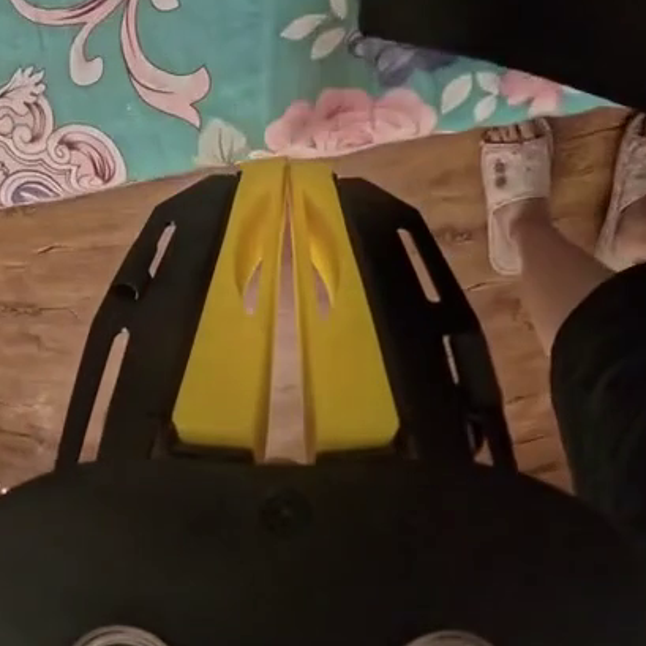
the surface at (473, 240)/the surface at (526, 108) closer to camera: The surface at (526, 108)
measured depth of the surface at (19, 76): 9.1 in
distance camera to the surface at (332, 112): 9.1 in
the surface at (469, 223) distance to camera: 35.1 in
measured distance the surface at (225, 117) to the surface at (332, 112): 2.6 in
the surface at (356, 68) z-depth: 8.5 in
